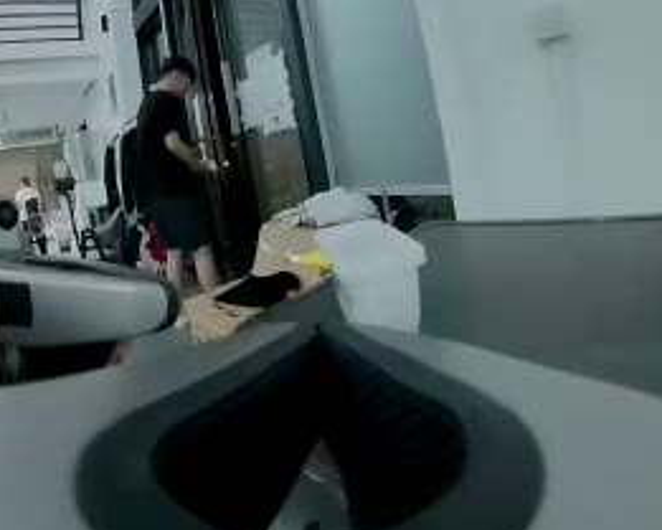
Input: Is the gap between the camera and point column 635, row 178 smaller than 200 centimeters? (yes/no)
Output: Yes
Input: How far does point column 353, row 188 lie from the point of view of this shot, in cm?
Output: 194.1
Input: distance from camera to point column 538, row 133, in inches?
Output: 35.2
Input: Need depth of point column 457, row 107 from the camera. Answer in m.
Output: 1.009
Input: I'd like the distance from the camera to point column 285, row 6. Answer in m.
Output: 1.673
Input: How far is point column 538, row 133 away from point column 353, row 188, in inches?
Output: 44.7
